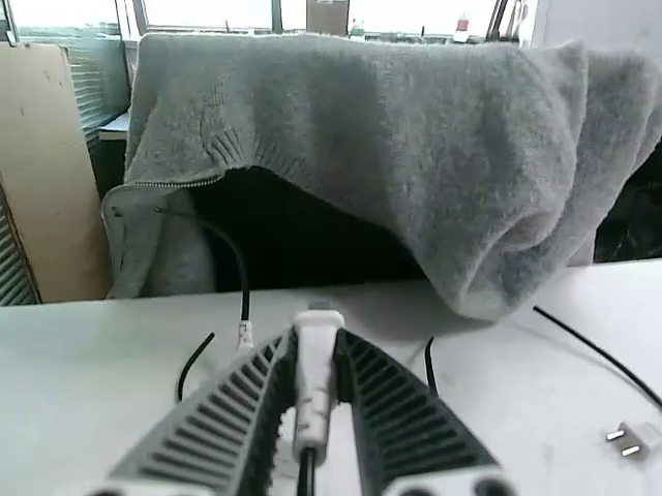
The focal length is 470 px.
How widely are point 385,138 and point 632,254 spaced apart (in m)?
1.949

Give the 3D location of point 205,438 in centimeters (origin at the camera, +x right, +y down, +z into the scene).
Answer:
(-2.2, 3.7, 8.8)

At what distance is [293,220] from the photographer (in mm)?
477

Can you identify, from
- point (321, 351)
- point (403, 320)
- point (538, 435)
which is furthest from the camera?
point (403, 320)

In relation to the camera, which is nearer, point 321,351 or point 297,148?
point 321,351

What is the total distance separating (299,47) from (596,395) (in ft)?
1.125

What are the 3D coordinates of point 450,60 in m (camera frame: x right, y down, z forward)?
(0.099, -0.142, 0.365)

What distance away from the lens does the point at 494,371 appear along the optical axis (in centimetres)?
34.4

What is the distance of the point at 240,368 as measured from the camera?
0.108 meters

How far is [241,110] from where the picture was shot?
0.407 meters

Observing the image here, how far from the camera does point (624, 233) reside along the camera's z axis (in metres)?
1.923

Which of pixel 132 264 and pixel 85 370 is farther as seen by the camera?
pixel 132 264

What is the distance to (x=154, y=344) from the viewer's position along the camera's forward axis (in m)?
0.361

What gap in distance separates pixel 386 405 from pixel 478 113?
309mm

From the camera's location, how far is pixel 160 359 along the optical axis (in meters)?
0.347

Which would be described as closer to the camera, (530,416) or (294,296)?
(530,416)

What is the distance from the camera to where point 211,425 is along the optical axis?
0.091m

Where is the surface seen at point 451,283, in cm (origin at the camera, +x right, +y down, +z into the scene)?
(10.2, 3.2, 37.0)

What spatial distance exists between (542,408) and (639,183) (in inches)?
74.59

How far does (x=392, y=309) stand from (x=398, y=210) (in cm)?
9.2

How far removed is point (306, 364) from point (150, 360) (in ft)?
0.852

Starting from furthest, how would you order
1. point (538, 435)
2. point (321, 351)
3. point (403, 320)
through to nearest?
point (403, 320), point (538, 435), point (321, 351)

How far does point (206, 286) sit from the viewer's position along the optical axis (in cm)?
49.1
